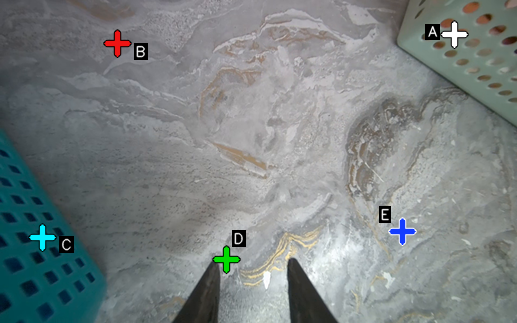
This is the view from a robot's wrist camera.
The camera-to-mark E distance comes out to 17.6 cm.
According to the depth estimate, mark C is 9.8 cm from the camera.
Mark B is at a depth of 14.0 cm.
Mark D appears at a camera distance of 14.4 cm.
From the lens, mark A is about 15.9 cm away.
